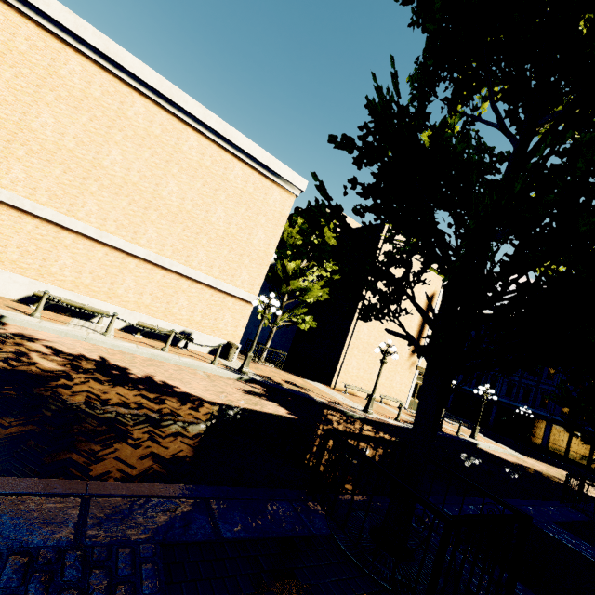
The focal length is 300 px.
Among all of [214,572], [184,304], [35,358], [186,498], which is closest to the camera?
[214,572]

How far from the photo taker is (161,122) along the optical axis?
12.8 metres

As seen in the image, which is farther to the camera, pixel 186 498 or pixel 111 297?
pixel 111 297

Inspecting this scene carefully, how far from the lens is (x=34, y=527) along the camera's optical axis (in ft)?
7.99

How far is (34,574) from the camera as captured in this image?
209 cm

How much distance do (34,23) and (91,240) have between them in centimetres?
763

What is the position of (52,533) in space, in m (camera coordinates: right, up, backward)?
(-2.01, -1.94, -2.44)

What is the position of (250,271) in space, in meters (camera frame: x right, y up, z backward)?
(-2.43, 1.32, -15.38)

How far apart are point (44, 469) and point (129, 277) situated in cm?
1061

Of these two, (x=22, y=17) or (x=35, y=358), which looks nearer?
(x=35, y=358)

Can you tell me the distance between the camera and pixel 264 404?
943 centimetres

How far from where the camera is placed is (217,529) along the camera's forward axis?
3156 millimetres

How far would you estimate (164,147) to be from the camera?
12930 mm

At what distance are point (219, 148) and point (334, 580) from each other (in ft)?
50.8

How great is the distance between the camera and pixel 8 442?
139 inches

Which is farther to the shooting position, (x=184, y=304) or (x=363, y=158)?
(x=184, y=304)

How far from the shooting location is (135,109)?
1228 centimetres

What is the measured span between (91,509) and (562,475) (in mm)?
26335

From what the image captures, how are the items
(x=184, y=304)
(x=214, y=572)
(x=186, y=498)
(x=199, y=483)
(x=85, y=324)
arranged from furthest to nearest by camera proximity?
(x=184, y=304)
(x=85, y=324)
(x=199, y=483)
(x=186, y=498)
(x=214, y=572)

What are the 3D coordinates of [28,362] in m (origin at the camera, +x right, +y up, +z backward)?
(-5.46, -1.31, -6.03)

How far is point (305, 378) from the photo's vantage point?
1970cm

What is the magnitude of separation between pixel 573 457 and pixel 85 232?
4151cm

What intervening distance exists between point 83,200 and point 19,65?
470cm
